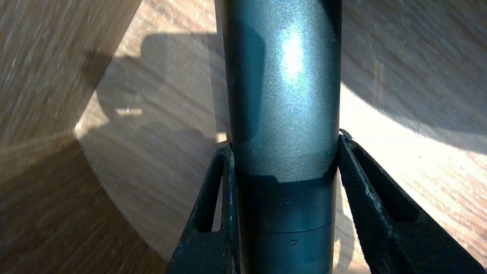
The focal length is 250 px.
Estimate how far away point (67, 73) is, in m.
0.092
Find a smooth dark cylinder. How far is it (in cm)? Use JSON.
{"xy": [283, 33], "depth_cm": 8.7}
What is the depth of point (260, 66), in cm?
9.1
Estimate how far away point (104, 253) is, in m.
0.114
